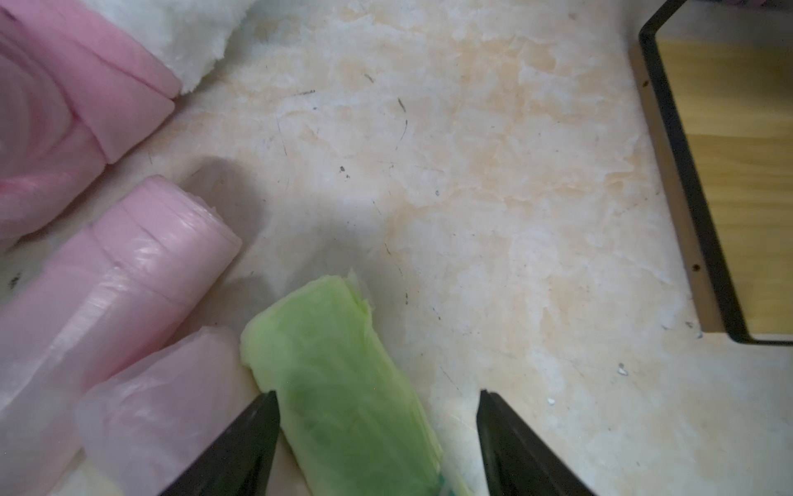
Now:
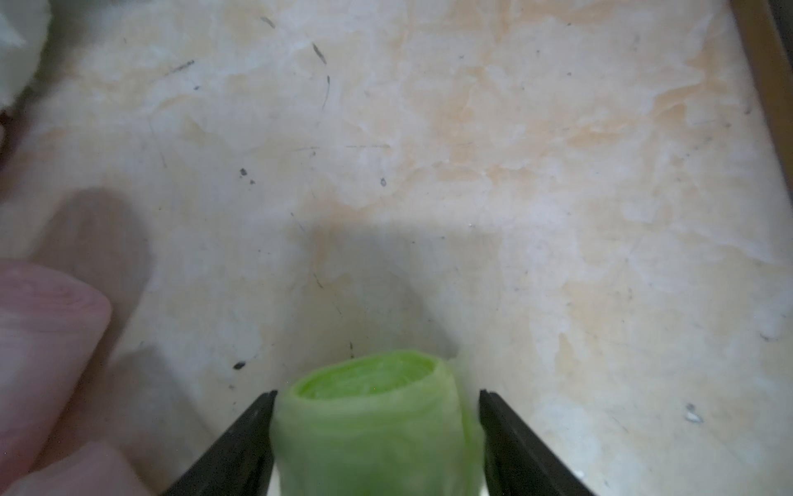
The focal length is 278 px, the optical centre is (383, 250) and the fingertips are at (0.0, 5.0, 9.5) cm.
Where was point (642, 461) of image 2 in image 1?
[591, 396]
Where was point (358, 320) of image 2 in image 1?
[413, 279]
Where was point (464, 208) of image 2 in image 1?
[488, 219]
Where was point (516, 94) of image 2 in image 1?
[525, 156]
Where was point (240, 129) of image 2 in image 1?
[343, 141]
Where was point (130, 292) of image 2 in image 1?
[248, 235]
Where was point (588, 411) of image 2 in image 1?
[559, 360]
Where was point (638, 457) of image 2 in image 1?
[589, 393]
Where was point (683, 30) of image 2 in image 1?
[623, 140]
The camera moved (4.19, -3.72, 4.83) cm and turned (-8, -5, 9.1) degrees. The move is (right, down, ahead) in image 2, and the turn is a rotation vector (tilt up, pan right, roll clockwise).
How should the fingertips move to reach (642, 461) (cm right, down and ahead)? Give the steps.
Same point in image 1: (591, 396)
Lens distortion: small
Corrected for the turn = (591, 396) rotated by (8, 5, -9.1) degrees = (637, 322)
Disparity in y = 322 - 461 = -139 px
Pixels from centre = 322 - 250 = 72 px
Depth = (focal length * move down - pixels from centre * move ahead) / disparity = (278 * (-3.72) - 72 * 4.83) / (-139) = (-1034.16 - 347.76) / (-139) = -1381.92 / (-139) = 9.9 cm
Right of the camera: about 9.4 cm
Down from the camera: about 7.1 cm
From the fingertips = (right, down, depth) - fingertips = (9.4, 7.1, 9.9) - (0.0, 5.0, 9.5) = (9.4, 2.1, 0.4) cm
Would closing now pinch that exact spot? no
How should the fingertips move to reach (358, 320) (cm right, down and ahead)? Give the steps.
Same point in image 1: (413, 279)
Lens distortion: small
Corrected for the turn = (413, 279) rotated by (8, 5, -9.1) degrees = (439, 233)
Disparity in y = 233 - 320 = -87 px
Pixels from centre = 233 - 250 = -17 px
Depth = (focal length * move down - pixels from centre * move ahead) / disparity = (278 * (-3.72) - (-17) * 4.83) / (-87) = (-1034.16 - (-82.11)) / (-87) = -952.05 / (-87) = 10.9 cm
Right of the camera = (x - centre x) * depth / focal length = (358 - 383) * 10.9 / 278 = -1.0 cm
Down from the camera = (y - centre y) * depth / focal length = (320 - 250) * 10.9 / 278 = 2.7 cm
From the fingertips = (right, down, depth) - fingertips = (-1.0, 2.7, 10.9) - (0.0, 5.0, 9.5) = (-1.0, -2.3, 1.4) cm
Would closing now pinch that exact spot? no
